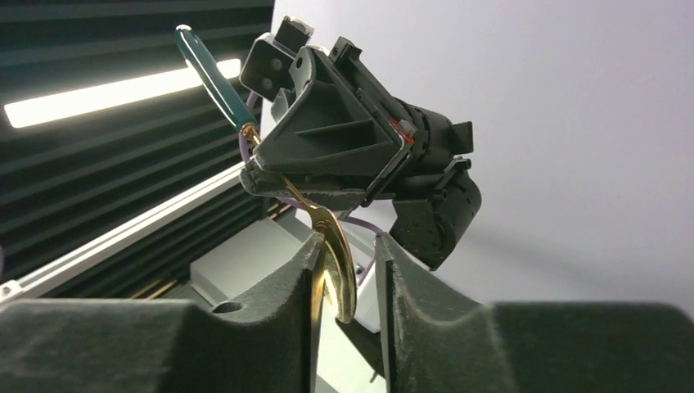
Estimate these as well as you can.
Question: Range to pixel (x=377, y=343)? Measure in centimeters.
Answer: roughly 47.1 centimeters

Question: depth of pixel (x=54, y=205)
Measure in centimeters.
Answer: roughly 251.9 centimeters

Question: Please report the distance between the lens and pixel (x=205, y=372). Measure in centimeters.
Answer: roughly 3.9 centimeters

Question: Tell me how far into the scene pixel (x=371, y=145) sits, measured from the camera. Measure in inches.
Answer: roughly 7.7 inches

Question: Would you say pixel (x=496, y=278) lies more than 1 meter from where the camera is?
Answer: no

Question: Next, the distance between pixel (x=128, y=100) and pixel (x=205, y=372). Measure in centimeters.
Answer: roughly 291.1 centimeters

